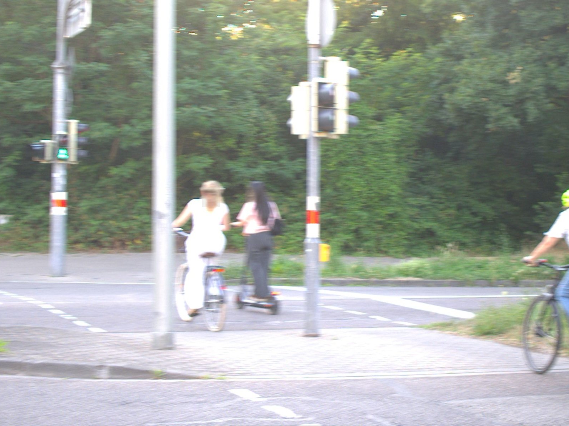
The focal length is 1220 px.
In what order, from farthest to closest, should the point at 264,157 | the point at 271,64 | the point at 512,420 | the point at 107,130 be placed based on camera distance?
the point at 271,64 → the point at 264,157 → the point at 107,130 → the point at 512,420

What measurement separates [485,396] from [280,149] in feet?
72.2

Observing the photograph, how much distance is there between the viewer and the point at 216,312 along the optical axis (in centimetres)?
1420

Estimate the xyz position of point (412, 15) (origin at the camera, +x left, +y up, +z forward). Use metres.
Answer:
(-4.09, 6.30, 38.98)

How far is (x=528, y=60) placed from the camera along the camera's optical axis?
29.2m

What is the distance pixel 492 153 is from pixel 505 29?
20.6 ft

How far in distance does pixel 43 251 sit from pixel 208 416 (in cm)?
2278

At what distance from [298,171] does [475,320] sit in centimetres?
1536

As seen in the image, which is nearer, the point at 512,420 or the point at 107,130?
the point at 512,420

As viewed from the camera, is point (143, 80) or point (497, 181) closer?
point (143, 80)

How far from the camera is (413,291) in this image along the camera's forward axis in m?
21.5

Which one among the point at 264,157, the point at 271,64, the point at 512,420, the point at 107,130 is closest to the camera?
the point at 512,420

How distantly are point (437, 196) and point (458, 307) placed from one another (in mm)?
15817

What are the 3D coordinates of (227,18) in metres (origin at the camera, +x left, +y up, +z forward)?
(1.35, 4.56, 28.67)

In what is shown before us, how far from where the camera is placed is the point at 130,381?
10080 millimetres

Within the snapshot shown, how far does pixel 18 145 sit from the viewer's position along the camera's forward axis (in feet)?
109

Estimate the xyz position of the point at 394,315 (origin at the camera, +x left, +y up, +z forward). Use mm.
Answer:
(-1511, -1392, 16723)

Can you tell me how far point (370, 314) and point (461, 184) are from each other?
58.9ft

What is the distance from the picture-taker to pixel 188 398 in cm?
928

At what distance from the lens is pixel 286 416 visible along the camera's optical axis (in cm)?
855

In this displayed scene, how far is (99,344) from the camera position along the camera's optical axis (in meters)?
12.1

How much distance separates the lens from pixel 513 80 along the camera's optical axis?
29.2 meters
